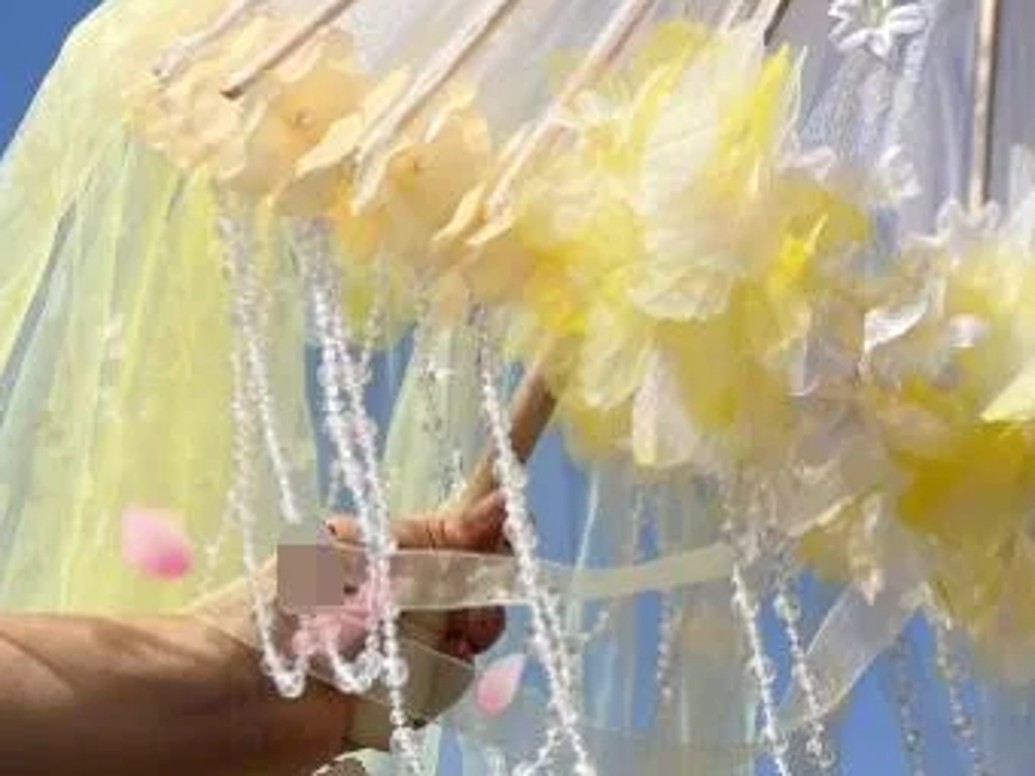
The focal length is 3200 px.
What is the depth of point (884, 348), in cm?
105.6
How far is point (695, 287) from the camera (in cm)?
103.6
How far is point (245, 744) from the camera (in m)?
1.07
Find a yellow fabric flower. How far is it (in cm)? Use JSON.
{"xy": [683, 254], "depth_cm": 104.0}
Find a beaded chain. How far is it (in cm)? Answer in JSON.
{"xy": [570, 722], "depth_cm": 106.2}
